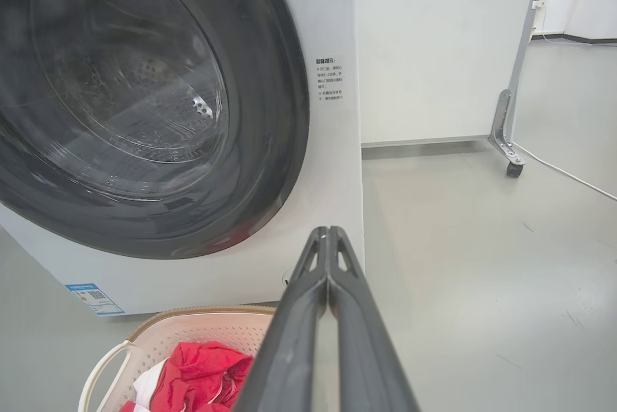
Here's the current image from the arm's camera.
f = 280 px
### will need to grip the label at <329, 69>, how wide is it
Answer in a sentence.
For the label at <329, 69>, the width is 3.3 centimeters.

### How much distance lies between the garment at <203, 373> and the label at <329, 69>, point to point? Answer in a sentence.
A straight line from the garment at <203, 373> to the label at <329, 69> would be 46.8 centimeters long.

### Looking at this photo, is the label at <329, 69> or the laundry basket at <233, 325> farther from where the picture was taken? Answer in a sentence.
Between the label at <329, 69> and the laundry basket at <233, 325>, the greater distance from the camera belongs to the laundry basket.

